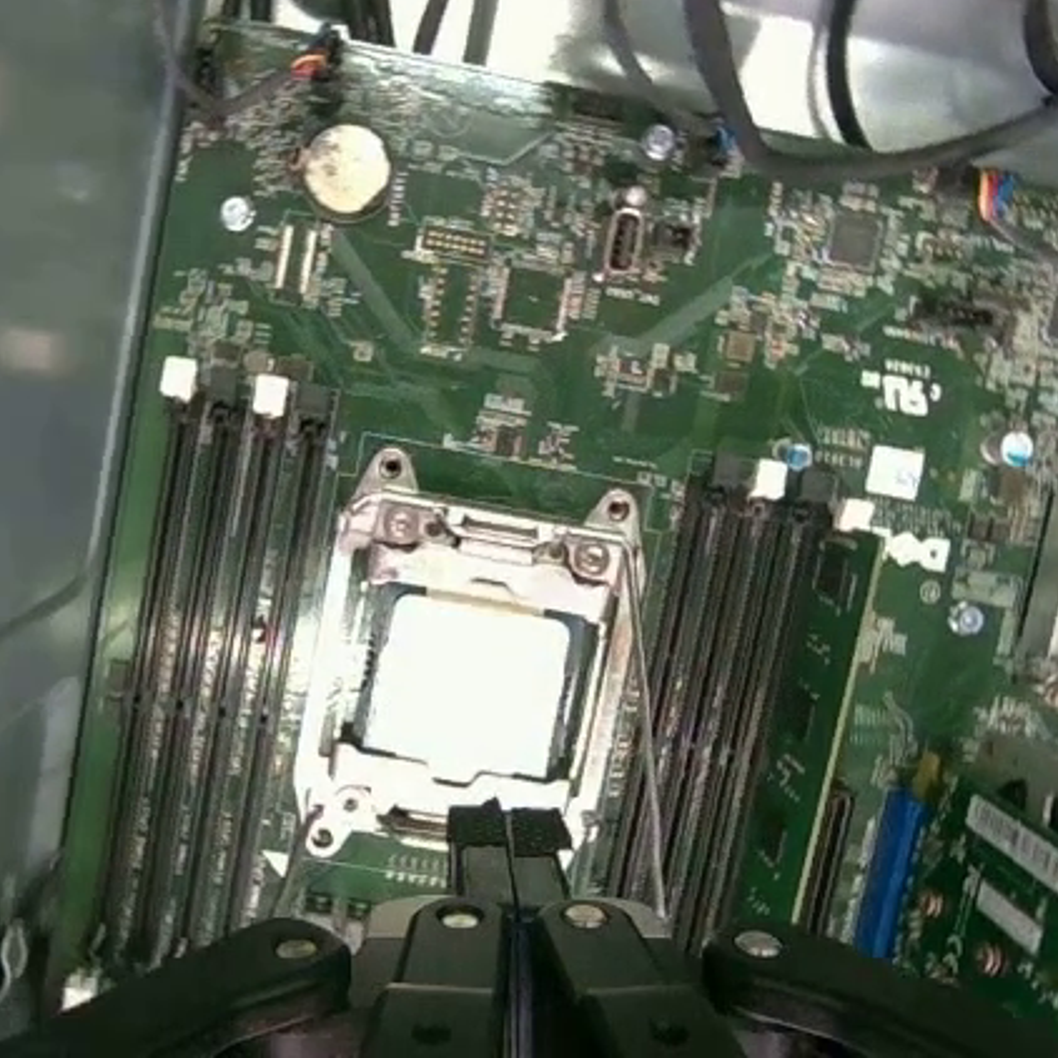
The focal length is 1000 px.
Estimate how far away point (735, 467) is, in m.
0.23
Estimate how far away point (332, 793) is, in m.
0.25
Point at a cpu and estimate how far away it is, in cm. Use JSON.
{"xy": [465, 685], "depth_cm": 24.1}
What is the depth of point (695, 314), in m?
0.24
